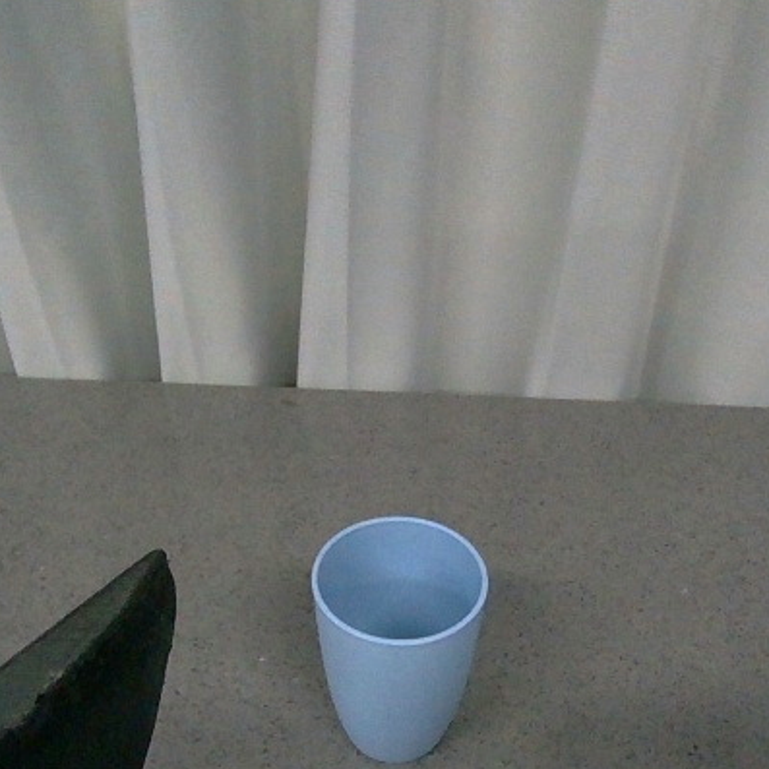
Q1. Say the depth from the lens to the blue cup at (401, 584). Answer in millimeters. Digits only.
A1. 394

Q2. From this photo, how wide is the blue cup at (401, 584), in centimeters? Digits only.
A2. 6.7

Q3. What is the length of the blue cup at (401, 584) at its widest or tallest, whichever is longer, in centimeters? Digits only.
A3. 11.6

